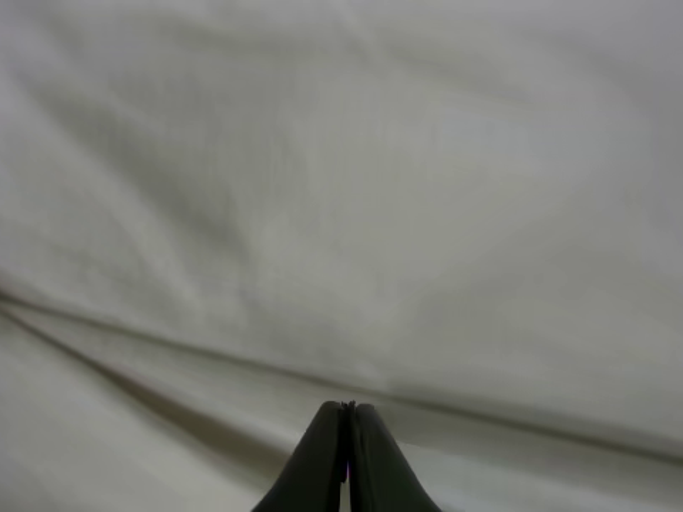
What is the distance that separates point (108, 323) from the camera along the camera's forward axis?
12.7 centimetres

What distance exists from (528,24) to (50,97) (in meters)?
0.118

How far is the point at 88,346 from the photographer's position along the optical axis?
13.0cm

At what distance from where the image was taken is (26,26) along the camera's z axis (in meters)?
0.119

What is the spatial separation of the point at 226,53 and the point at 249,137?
20 mm

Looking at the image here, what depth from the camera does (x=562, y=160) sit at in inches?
3.73

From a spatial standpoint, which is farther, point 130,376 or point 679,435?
point 130,376

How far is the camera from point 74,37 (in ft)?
0.382

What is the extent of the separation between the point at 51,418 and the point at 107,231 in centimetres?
6.2

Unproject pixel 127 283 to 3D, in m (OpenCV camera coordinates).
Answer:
(-0.057, 0.007, 0.124)

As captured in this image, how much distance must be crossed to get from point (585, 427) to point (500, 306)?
0.033 m

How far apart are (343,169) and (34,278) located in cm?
9.4

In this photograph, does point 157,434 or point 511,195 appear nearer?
point 511,195

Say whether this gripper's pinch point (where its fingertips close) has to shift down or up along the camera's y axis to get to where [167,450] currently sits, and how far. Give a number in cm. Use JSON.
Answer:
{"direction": "down", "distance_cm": 2.0}

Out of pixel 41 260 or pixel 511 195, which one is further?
pixel 41 260

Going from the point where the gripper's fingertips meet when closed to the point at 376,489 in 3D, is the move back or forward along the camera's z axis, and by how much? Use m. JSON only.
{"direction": "back", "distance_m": 0.036}

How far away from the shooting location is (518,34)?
0.306 feet

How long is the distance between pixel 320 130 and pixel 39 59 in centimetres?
7.9

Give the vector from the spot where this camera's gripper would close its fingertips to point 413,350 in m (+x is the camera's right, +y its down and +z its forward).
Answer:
(0.016, -0.012, 0.013)

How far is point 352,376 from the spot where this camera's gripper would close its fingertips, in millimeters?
19

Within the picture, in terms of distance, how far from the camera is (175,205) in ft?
0.384

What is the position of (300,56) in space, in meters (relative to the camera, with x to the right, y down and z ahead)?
(-0.009, -0.045, 0.104)

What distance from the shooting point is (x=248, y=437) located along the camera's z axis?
4.82 inches

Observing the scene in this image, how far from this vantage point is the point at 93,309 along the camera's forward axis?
12.8 cm

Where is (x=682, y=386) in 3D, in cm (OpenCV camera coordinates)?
(7.2, 2.8, 9.6)
